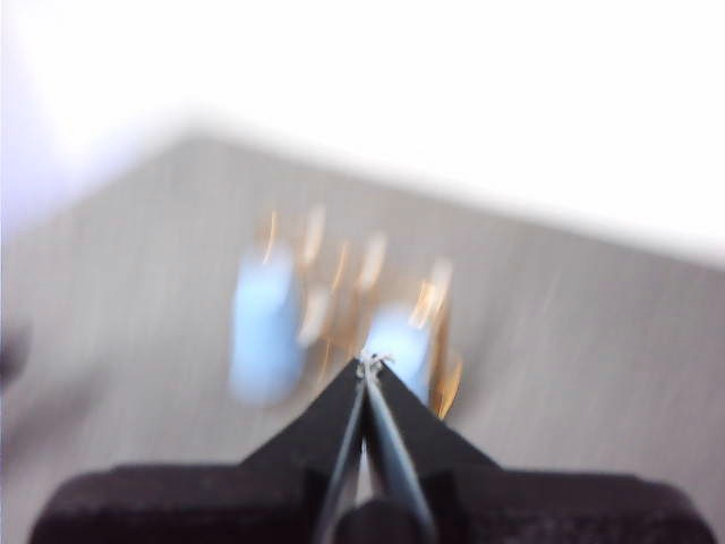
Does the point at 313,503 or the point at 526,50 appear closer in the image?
the point at 313,503

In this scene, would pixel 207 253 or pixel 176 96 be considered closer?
pixel 207 253

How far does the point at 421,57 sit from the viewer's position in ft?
2.621

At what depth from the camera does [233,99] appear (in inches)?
41.70

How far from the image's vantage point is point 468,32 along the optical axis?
740 mm

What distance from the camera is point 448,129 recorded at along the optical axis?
33.65 inches

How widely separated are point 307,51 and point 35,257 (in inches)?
21.67

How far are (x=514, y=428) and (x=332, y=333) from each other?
0.808ft

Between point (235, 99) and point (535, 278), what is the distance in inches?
28.12

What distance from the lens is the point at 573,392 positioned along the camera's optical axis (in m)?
0.577

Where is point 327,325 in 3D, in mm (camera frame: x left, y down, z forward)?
(57, 72, 665)

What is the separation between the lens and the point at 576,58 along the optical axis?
0.693 m

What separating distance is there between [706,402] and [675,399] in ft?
0.106

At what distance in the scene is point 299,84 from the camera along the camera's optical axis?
951 millimetres

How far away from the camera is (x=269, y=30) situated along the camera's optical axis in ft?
2.986

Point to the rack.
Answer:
(436, 341)

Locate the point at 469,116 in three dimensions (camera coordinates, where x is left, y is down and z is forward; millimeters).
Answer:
(-157, -248, 820)

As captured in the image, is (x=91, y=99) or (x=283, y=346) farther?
(x=91, y=99)
